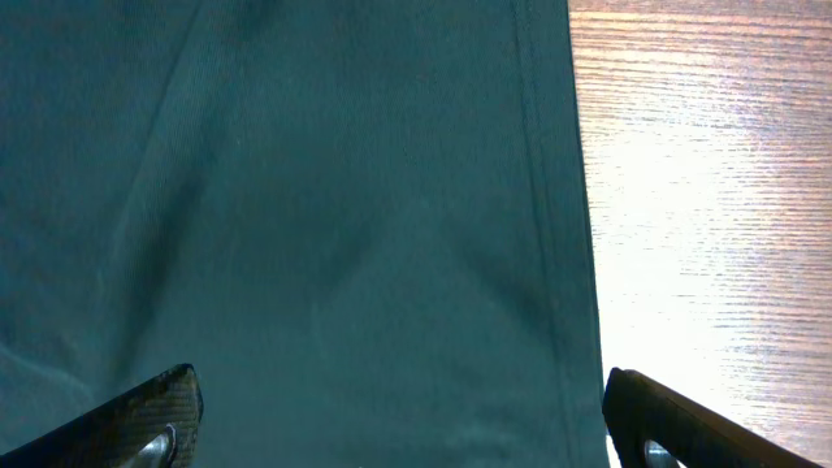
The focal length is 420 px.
the dark fabric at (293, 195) range from camera (cm) = 19
left-right and up-down from the tool axis to the dark fabric (cm; count right and down as positive) = -5, -1
